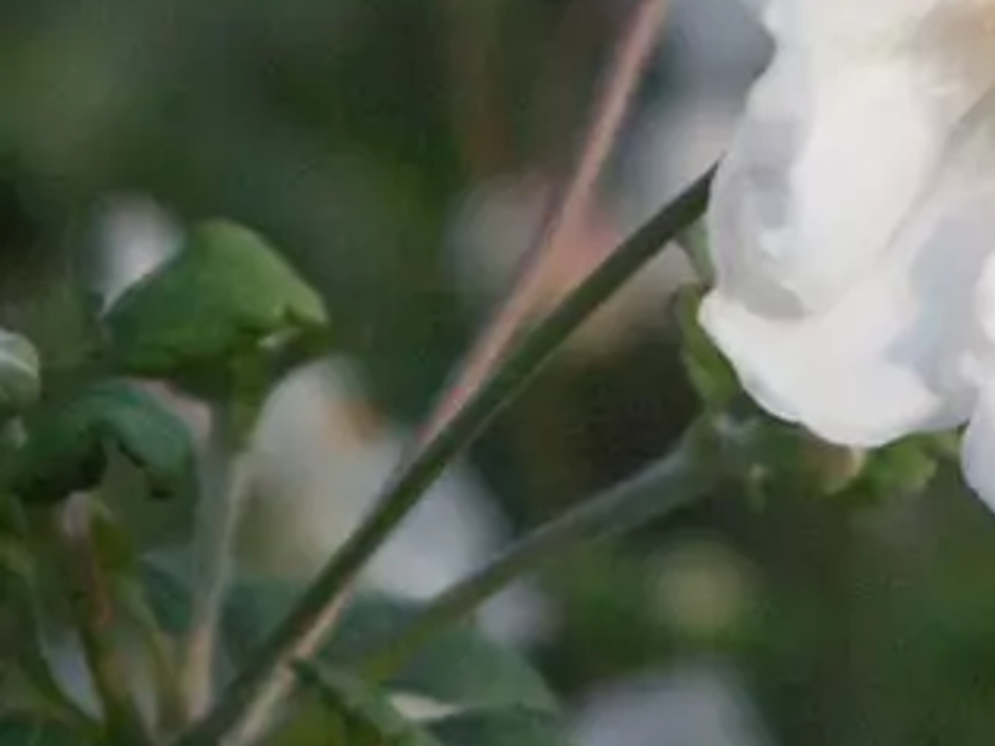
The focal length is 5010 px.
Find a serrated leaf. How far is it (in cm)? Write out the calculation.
Pixel: (218, 316)
Edge pixels: (108, 332), (322, 303)
Span in the image = √((322 - 108)² + (332 - 303)²) = 216 px
True span ≈ 1.2 cm
Depth = focal length × true span / span in the image = 5010 × 1.2 / 216 = 27.8 cm
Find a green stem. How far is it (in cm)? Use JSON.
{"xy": [436, 464], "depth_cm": 27.4}
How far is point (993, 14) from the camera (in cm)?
30.5
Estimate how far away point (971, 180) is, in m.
0.298
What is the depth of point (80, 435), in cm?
27.7
